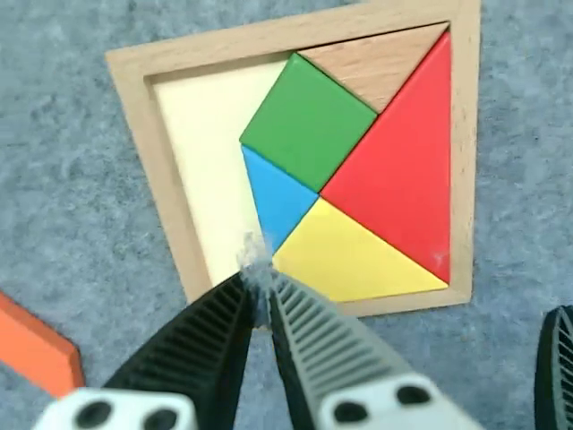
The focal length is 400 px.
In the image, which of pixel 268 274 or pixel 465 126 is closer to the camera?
pixel 268 274

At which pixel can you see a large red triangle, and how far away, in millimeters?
[398,175], 146 millimeters

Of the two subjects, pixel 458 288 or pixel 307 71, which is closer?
pixel 307 71

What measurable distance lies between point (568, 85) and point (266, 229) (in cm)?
11.8

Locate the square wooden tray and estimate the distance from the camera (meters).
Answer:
(295,36), 0.128 meters

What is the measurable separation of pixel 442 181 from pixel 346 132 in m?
0.04

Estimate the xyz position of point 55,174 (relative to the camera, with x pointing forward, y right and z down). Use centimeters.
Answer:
(15.7, -8.9, -1.6)

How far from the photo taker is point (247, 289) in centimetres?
11.8

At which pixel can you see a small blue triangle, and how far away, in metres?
[277,197], 0.150 metres

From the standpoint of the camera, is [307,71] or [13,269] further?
[13,269]

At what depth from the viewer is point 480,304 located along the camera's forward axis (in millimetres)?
177

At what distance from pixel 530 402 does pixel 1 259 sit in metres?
0.25

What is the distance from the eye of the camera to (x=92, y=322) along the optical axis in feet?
0.61

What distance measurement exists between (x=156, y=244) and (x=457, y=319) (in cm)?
13.6

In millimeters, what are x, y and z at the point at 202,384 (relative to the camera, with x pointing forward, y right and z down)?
(83, -17, 35)

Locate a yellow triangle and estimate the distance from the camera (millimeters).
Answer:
(354,260), 160 millimeters

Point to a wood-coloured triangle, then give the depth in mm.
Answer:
(380, 58), 130 mm

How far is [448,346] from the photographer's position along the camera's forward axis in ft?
0.61

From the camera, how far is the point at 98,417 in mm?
73

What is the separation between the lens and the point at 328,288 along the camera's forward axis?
16.6 centimetres

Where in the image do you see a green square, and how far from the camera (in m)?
(309, 125), 0.139 m

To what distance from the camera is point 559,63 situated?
13.7 centimetres

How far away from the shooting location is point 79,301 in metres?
0.18
